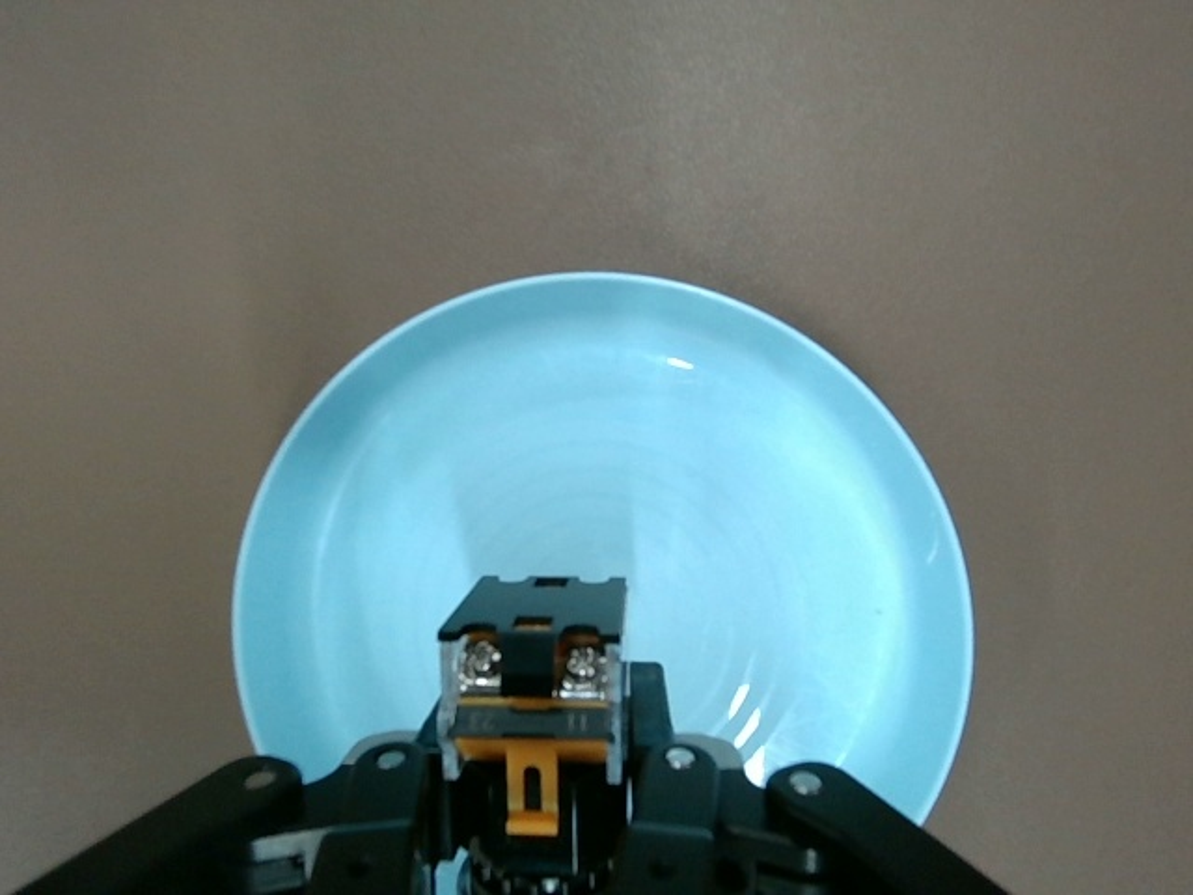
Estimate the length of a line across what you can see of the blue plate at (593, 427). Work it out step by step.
Real size ≈ 17.5 cm
Edges: (251, 512), (962, 560)
Apparent size = √((962 - 251)² + (560 - 512)²) = 713 px
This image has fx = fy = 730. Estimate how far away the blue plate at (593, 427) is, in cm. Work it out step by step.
Depth = focal length × real size / apparent size = 730 × 17.5 / 713 = 17.9 cm
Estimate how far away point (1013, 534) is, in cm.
18.9
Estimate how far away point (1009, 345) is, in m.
0.18
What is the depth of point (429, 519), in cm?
19.4
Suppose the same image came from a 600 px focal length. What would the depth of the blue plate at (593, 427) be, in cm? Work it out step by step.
Depth = focal length × real size / apparent size = 600 × 17.5 / 713 = 14.7 cm
